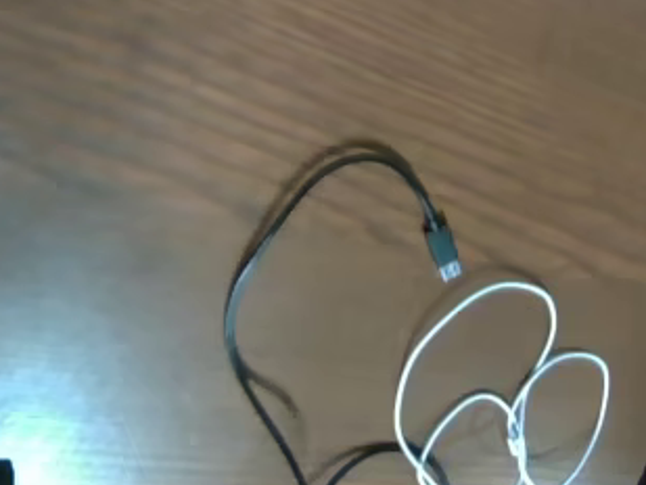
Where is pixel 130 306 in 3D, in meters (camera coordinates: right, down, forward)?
(-0.098, 0.032, 0.346)

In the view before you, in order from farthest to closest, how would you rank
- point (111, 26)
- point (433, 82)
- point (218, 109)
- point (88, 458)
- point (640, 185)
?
point (640, 185)
point (433, 82)
point (88, 458)
point (218, 109)
point (111, 26)

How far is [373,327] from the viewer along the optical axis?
16.37 inches

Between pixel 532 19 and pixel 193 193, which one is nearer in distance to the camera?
pixel 193 193

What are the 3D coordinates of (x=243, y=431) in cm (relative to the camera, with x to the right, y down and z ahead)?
(-4.6, 11.1, 39.6)

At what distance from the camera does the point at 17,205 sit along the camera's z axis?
12.17 inches

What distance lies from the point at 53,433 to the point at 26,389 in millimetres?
29

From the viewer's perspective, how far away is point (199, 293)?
360 millimetres

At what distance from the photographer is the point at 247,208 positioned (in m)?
0.358

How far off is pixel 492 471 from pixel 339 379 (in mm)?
169

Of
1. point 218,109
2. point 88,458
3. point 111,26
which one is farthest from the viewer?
point 88,458

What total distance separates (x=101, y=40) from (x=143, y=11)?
23 mm

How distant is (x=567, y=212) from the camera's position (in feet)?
1.503

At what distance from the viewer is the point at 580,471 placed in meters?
0.548

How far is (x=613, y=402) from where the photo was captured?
0.541 meters

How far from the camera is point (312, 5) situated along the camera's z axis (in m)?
0.342

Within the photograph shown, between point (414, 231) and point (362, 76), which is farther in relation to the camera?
point (414, 231)

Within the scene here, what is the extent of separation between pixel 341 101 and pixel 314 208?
0.059m

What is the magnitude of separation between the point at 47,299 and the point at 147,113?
0.333ft

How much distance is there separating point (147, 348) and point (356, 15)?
0.670 feet

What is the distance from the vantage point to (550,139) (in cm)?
43.3

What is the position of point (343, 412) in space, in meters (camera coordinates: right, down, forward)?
(0.013, 0.107, 0.424)
